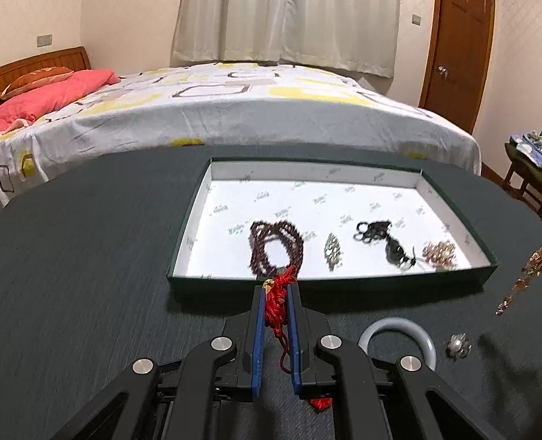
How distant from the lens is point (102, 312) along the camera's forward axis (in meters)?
0.182

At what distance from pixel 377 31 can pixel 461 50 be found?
91.0 centimetres

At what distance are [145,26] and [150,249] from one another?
2060 mm

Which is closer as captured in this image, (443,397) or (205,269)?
(443,397)

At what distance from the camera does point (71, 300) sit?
0.609ft

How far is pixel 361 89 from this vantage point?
36.07 inches

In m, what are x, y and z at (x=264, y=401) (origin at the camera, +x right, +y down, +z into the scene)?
(-0.005, 0.120, 0.140)

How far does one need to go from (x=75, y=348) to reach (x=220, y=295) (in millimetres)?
141

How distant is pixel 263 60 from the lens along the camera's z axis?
157.7 centimetres

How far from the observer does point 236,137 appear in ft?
1.791

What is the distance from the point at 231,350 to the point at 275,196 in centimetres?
26.6

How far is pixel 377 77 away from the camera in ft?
5.626

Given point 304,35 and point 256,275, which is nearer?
point 256,275

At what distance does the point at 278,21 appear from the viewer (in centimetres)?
139.9

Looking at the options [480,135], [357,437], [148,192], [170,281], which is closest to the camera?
[357,437]

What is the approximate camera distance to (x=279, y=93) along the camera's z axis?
588 millimetres

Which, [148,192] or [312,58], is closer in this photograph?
[148,192]

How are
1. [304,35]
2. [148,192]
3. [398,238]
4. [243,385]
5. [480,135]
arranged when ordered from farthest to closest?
[480,135]
[304,35]
[148,192]
[398,238]
[243,385]

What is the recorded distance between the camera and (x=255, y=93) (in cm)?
58.3

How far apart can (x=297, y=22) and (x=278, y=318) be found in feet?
6.413

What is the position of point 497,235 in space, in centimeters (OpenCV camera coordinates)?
(36.9, 2.1, 29.7)

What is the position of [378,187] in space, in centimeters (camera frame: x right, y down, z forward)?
(16.5, -5.1, 36.8)

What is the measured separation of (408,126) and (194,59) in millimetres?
1626
